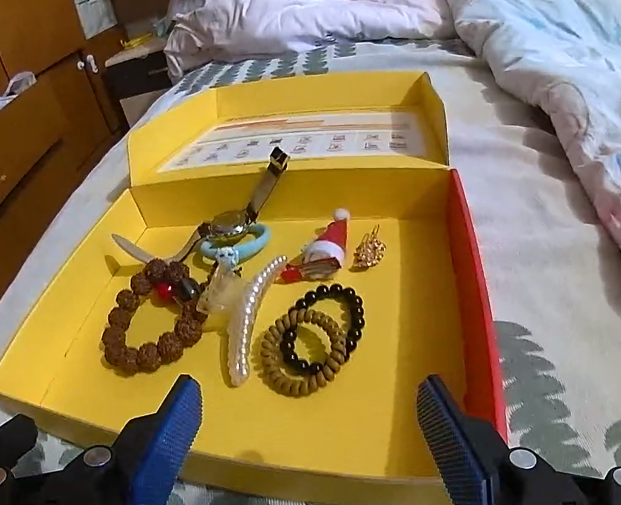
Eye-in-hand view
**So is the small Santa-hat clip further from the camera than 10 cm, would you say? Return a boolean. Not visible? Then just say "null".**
true

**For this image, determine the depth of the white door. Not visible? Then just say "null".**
null

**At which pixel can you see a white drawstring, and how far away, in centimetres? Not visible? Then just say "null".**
null

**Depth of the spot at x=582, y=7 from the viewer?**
About 69.6 cm from the camera.

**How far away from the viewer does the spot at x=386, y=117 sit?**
Roughly 46.0 cm from the viewpoint.

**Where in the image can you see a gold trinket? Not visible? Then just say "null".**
x=369, y=251

